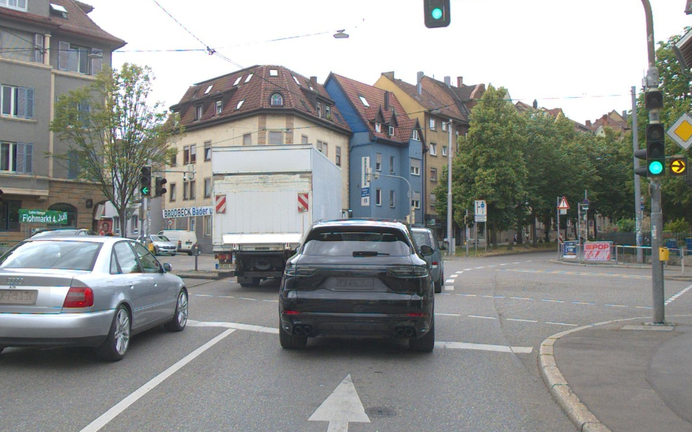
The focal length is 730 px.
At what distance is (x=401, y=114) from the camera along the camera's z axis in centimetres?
7859

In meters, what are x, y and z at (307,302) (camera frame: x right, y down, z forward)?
(-0.45, 0.96, 8.50)

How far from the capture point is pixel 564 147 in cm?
6816

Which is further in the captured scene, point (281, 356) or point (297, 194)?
point (297, 194)

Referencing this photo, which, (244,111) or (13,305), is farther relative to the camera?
(244,111)

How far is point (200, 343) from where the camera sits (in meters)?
9.67

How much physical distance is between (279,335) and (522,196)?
48352 millimetres

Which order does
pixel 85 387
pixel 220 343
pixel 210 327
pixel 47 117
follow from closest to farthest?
pixel 85 387
pixel 220 343
pixel 210 327
pixel 47 117

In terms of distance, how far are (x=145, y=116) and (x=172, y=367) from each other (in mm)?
34113

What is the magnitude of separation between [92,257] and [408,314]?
11.7ft

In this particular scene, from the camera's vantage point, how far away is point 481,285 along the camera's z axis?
67.6 feet

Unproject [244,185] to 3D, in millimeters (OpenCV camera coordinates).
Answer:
(-2484, -702, 17763)

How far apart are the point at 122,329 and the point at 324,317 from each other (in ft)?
7.55

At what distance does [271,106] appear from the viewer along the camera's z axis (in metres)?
60.4

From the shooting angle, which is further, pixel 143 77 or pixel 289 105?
pixel 289 105

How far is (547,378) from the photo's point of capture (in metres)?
7.52

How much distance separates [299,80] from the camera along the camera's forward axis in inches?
2660

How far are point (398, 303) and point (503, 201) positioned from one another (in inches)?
1971

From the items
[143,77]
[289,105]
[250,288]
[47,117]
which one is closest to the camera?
[250,288]

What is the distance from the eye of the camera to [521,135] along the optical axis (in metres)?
61.9

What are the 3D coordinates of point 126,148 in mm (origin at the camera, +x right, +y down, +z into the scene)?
(-12566, -3704, 41578)

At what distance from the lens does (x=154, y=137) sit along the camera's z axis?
45.7 metres

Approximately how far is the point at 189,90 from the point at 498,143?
32946mm
